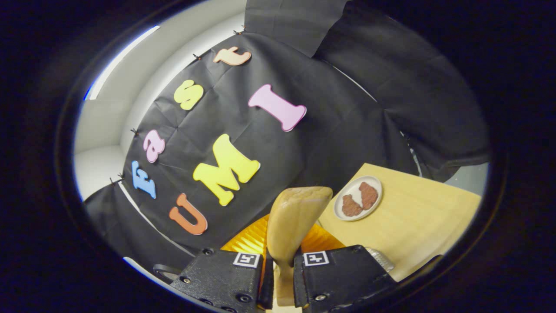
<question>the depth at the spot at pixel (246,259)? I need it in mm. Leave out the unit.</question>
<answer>61</answer>
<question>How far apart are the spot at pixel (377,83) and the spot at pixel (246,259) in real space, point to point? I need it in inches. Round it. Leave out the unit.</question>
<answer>34</answer>
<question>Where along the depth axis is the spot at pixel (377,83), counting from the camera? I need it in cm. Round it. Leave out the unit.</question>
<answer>51</answer>
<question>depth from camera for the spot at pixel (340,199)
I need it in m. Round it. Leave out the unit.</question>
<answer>0.53</answer>
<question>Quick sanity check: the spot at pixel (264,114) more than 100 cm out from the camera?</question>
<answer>no</answer>
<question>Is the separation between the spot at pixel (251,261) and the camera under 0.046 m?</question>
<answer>no</answer>
